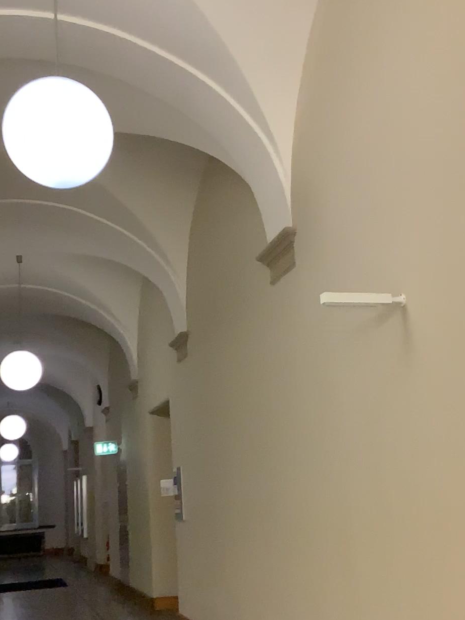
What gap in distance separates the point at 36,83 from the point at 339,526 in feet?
9.67

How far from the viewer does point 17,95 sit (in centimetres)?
359

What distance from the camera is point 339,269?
189 inches

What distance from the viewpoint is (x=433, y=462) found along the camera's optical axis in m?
3.77

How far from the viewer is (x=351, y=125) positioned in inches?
184

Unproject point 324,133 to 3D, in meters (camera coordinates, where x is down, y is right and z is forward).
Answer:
(-1.09, 0.57, 5.02)

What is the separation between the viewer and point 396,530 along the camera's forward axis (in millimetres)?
4116

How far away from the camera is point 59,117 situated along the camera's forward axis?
355cm

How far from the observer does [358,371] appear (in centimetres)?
456

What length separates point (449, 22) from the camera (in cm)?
364

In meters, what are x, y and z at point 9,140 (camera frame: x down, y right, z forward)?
(-0.75, -0.98, 3.60)

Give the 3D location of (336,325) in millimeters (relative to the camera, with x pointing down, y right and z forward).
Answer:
(99, 628, 4881)

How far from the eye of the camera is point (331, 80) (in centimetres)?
494
